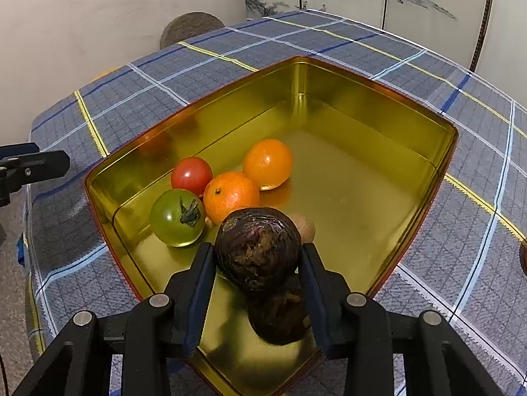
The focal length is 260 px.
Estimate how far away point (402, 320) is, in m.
0.067
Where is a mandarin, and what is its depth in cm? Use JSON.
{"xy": [232, 191], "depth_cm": 15.8}
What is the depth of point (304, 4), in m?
1.131
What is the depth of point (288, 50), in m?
0.373
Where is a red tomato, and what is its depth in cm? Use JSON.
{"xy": [191, 174], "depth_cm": 17.5}
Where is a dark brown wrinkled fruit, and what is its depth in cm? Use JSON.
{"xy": [258, 244], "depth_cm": 10.2}
